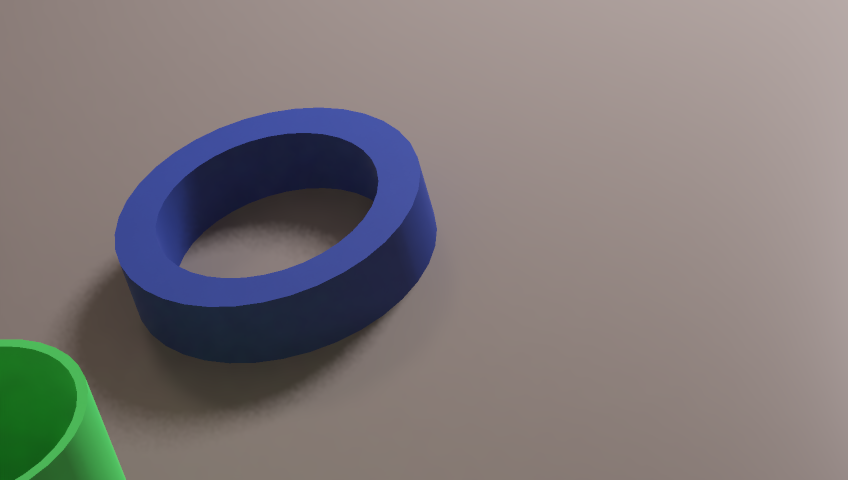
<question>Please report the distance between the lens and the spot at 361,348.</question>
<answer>96 centimetres</answer>
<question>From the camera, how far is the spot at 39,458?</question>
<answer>86 centimetres</answer>
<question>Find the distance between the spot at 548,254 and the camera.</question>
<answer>98 centimetres</answer>
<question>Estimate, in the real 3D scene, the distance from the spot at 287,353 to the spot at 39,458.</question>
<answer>13 centimetres</answer>
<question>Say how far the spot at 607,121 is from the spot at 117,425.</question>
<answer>20 centimetres</answer>
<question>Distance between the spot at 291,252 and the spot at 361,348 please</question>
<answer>6 centimetres</answer>
